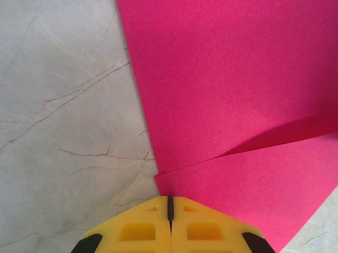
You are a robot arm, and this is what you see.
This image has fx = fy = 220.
which nearer the paper at pixel (229, 91) or the spot at pixel (279, 222):
the paper at pixel (229, 91)
Euclidean the spot at pixel (94, 94)–the spot at pixel (279, 222):
4 inches
the spot at pixel (94, 94) camera depth:
3 inches
the spot at pixel (112, 117) z-depth:
3 inches
measured depth of the spot at pixel (140, 202):
4 inches
lens-to-spot at pixel (229, 165) distance:
4 inches
estimated 3D distance, the paper at pixel (229, 91) to the spot at pixel (200, 27):
1 inch
